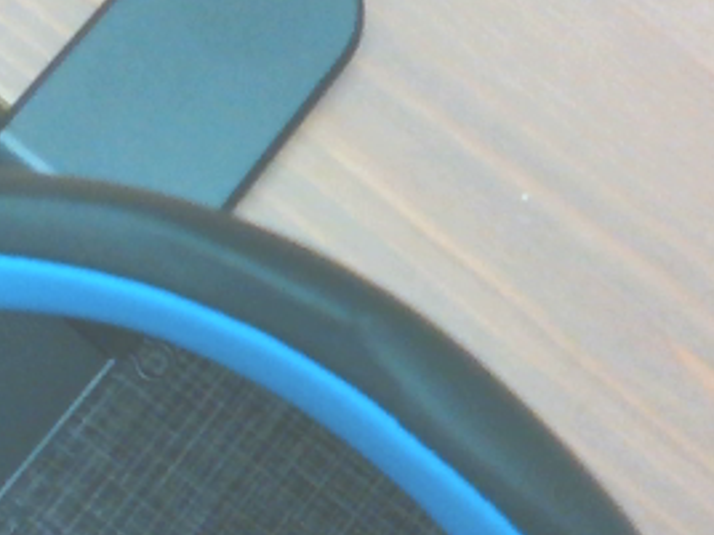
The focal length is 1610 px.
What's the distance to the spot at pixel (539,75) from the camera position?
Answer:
Depth: 11.4 in.
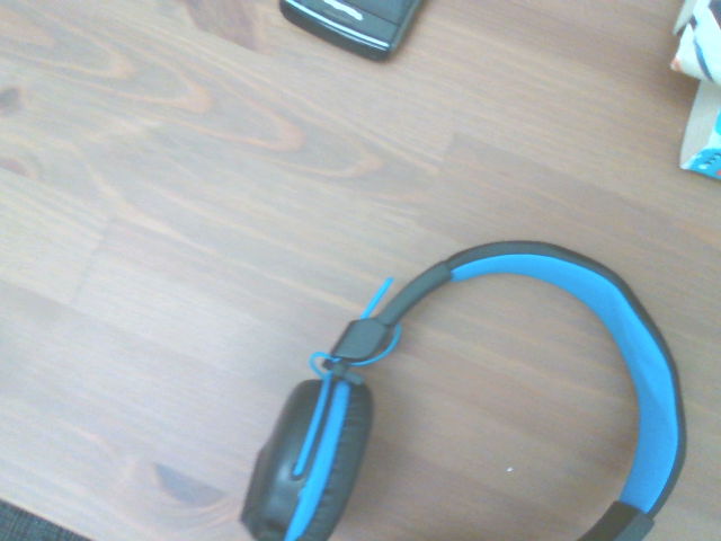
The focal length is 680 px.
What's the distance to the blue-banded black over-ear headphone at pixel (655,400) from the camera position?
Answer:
Depth: 11.1 in.
